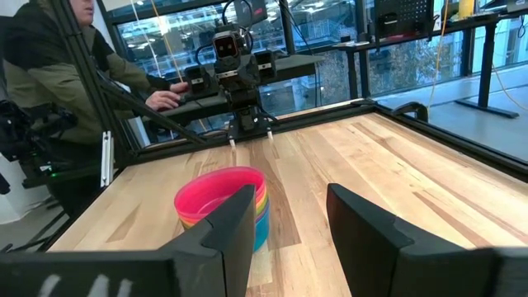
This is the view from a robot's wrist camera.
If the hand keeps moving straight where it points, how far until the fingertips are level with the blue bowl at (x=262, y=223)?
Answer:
~18.5 centimetres
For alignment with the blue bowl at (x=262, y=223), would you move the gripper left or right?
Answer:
Left
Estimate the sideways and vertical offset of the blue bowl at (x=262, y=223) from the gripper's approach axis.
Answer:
Left by 1.9 centimetres; down by 14.8 centimetres
